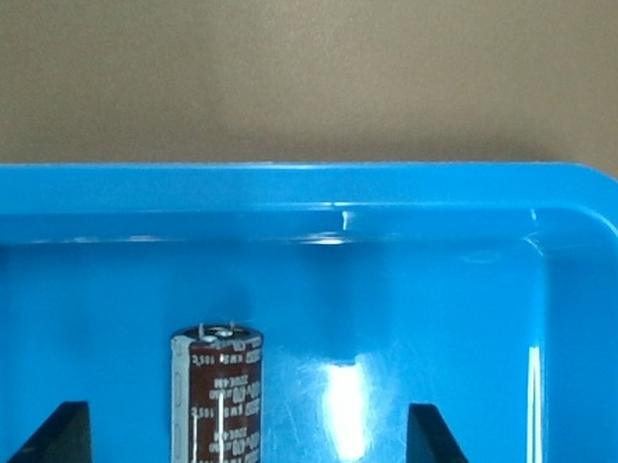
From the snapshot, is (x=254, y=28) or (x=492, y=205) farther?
(x=254, y=28)

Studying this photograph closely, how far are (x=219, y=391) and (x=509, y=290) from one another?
11.2cm

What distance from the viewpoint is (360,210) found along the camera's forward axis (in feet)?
0.539

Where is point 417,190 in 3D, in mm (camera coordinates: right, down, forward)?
(33, -12, 164)

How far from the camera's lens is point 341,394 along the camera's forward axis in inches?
7.68

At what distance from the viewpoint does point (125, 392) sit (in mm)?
185

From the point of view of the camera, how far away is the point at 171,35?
185 mm

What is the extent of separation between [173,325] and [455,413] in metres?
0.108

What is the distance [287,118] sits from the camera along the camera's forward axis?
19.2cm

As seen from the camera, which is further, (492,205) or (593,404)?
(593,404)

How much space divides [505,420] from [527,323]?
0.037 metres

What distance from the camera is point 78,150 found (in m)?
0.183

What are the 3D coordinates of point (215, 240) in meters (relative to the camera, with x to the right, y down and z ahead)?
(-0.033, 0.003, 0.187)

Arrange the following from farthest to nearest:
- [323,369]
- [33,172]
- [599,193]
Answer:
[323,369] → [599,193] → [33,172]

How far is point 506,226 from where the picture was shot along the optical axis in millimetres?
190

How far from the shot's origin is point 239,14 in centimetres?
18.8

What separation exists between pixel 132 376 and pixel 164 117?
0.092 m

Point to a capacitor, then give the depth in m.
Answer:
(216, 406), 0.162 m
